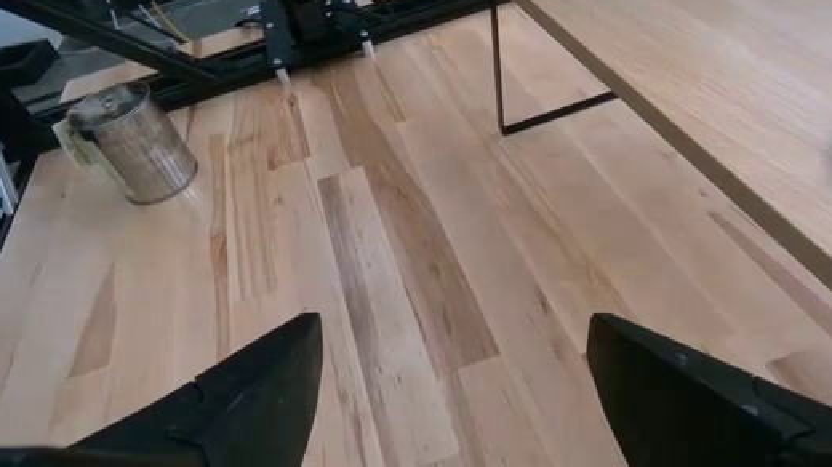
- open gripper how much for the silver-grey metal jar?
- 6.8 cm
- What is the real-world size of the silver-grey metal jar at its longest?
- 11.4 cm
- Find the distance between the silver-grey metal jar and the camera.
- 46.5 cm
